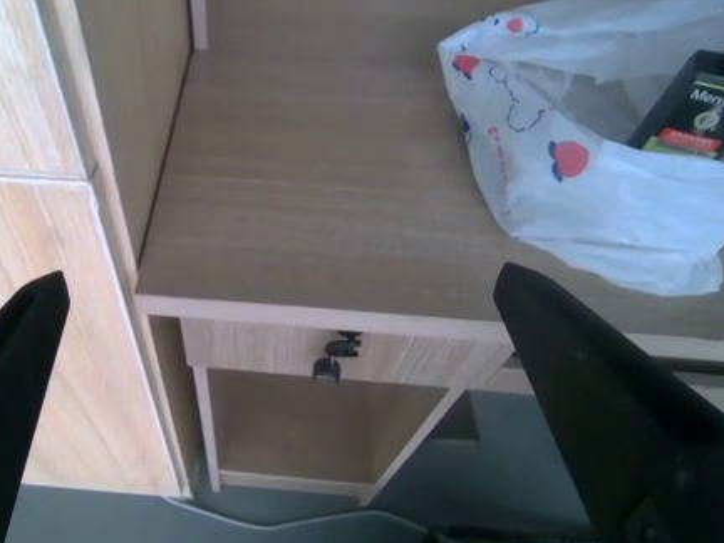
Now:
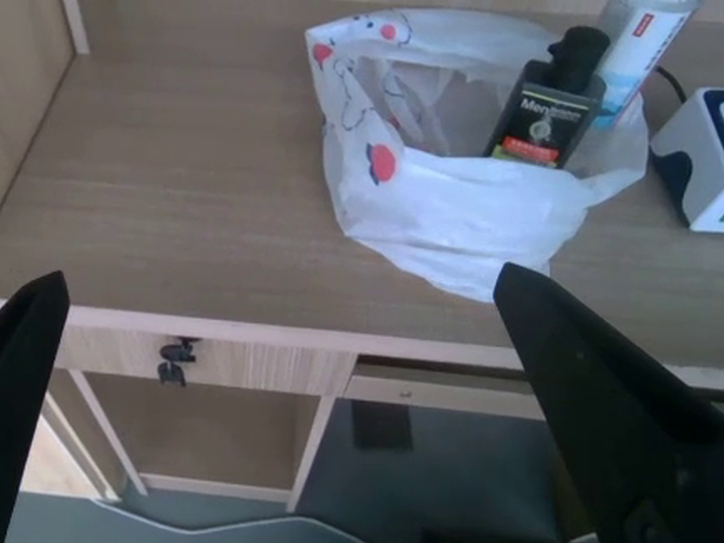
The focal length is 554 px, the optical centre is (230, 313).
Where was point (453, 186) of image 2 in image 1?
[651, 180]
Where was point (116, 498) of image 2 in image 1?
[190, 495]
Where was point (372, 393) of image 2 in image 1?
[510, 384]
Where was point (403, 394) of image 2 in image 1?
hidden
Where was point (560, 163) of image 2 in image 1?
[721, 153]
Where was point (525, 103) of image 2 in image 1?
[695, 93]
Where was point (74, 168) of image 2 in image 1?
[219, 165]
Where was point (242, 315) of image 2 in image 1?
[421, 311]
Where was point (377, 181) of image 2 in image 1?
[561, 179]
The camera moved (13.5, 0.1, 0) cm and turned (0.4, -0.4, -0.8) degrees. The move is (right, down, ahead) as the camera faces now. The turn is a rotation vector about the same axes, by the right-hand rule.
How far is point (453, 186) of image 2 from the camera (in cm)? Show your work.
Same point in image 1: (651, 180)
Lens distortion: small
Without the rotation = (651, 180) rotated by (-0.4, 0.4, 0.8) degrees = (658, 189)
Disparity in x = 658 − 453 = 205 px
Pixels from centre = 658 − 230 = 428 px
Depth = (focal length × move right − pixels from centre × move ahead) ÷ disparity = (554 × 13.5 − 428 × 0) ÷ 205 = (7479 − 0) ÷ 205 = 7479 ÷ 205 = 36.5 cm
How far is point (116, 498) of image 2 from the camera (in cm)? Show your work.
Same point in image 1: (190, 495)
Lens distortion: small
Without the rotation = (190, 495) rotated by (-0.4, 0.4, 0.8) degrees = (191, 499)
Disparity in x = 191 − 116 = 75 px
Pixels from centre = 191 − 230 = -39 px
Depth = (focal length × move right − pixels from centre × move ahead) ÷ disparity = (554 × 13.5 − (-39) × 0) ÷ 75 = (7479 − 0) ÷ 75 = 7479 ÷ 75 = 99.7 cm
